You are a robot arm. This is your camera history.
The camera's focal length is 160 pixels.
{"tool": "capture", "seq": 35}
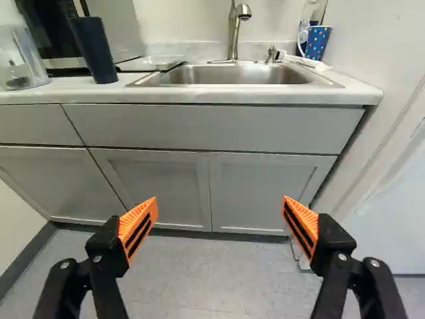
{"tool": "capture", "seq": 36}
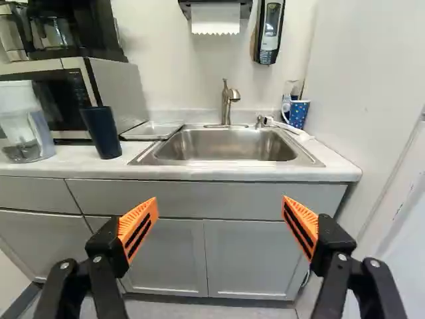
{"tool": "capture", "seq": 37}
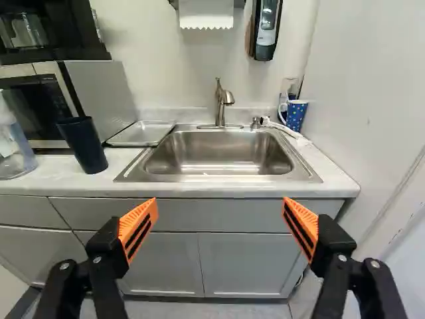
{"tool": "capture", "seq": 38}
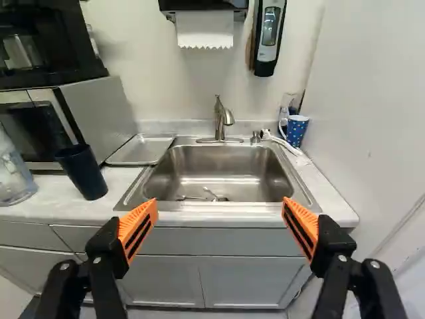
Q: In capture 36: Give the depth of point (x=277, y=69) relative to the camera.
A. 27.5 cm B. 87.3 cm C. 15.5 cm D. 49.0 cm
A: B. 87.3 cm
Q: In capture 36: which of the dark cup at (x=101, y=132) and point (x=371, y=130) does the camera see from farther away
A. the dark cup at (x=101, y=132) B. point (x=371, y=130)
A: A. the dark cup at (x=101, y=132)
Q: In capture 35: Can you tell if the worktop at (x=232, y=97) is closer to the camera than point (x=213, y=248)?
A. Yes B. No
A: A. Yes
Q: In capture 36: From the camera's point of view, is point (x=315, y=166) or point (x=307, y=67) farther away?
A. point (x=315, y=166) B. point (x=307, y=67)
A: B. point (x=307, y=67)
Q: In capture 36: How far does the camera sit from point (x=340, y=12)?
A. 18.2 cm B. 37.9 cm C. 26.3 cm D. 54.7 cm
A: D. 54.7 cm
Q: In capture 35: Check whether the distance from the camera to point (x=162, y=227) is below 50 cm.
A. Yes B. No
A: B. No
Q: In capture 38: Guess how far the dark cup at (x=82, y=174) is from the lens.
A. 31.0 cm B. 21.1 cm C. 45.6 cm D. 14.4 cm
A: C. 45.6 cm
